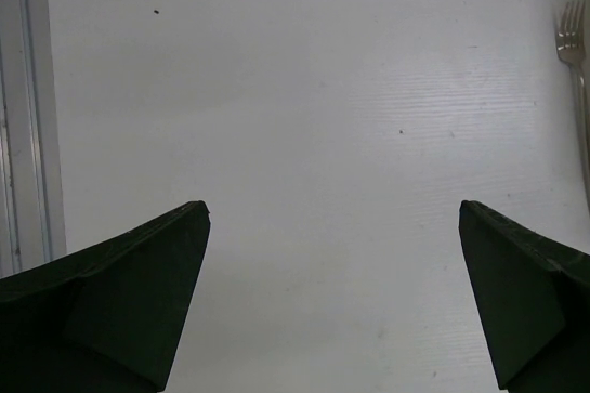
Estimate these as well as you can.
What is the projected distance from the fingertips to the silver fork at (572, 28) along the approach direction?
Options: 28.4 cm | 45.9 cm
28.4 cm
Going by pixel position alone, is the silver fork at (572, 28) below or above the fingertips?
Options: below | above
above
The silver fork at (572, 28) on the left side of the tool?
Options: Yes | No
No
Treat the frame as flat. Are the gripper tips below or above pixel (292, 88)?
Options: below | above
below
